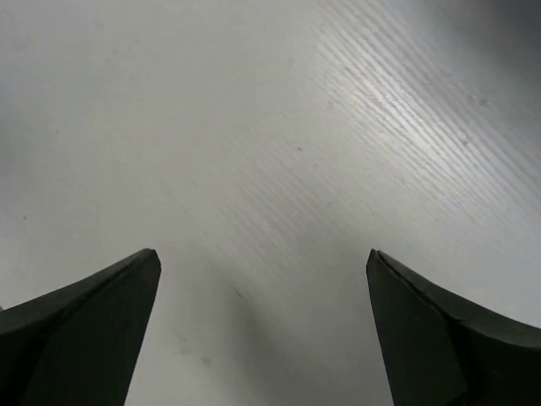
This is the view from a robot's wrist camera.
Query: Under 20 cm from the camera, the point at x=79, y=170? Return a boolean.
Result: False
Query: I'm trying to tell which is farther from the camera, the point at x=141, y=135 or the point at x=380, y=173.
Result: Comparing the point at x=380, y=173 and the point at x=141, y=135, the more distant object is the point at x=141, y=135.
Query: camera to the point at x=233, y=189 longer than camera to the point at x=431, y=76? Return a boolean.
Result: True
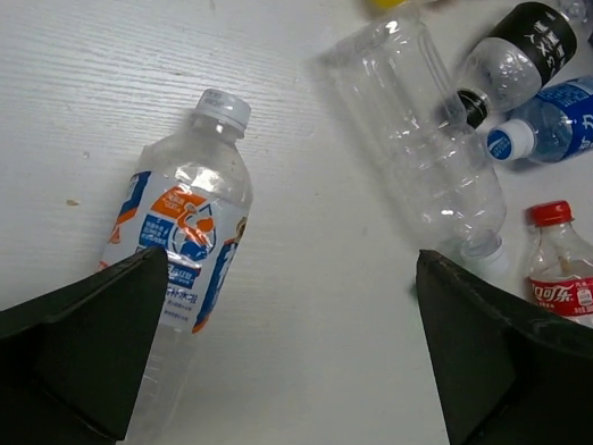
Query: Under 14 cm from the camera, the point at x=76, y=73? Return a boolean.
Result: False
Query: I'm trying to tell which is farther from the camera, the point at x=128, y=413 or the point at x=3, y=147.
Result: Comparing the point at x=3, y=147 and the point at x=128, y=413, the more distant object is the point at x=3, y=147.
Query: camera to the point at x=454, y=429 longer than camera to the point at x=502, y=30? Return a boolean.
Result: False
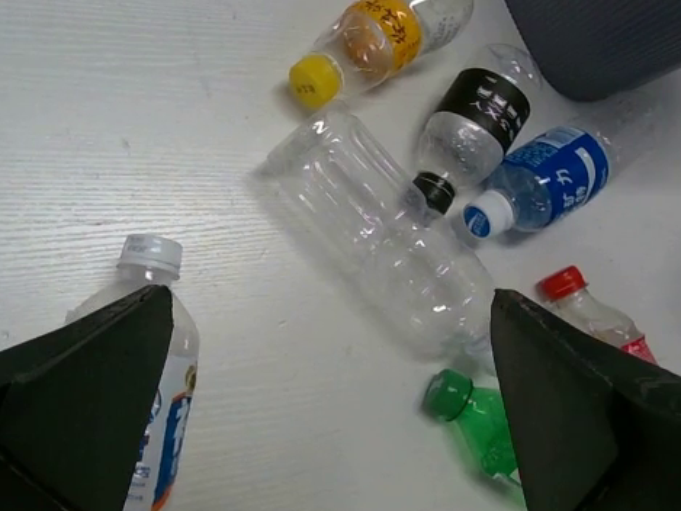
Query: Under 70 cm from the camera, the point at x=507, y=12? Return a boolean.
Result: True
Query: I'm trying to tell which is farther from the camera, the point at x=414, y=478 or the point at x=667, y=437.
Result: Comparing the point at x=667, y=437 and the point at x=414, y=478, the more distant object is the point at x=414, y=478.
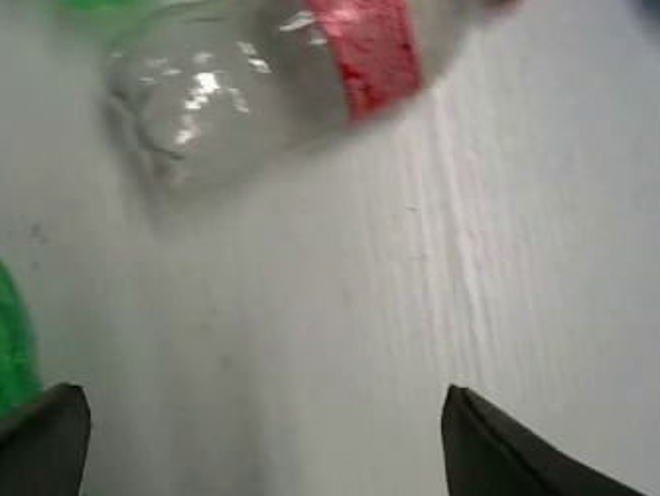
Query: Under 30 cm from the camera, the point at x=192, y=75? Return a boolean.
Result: True
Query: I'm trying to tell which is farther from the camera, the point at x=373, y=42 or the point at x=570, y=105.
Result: Comparing the point at x=570, y=105 and the point at x=373, y=42, the more distant object is the point at x=570, y=105.
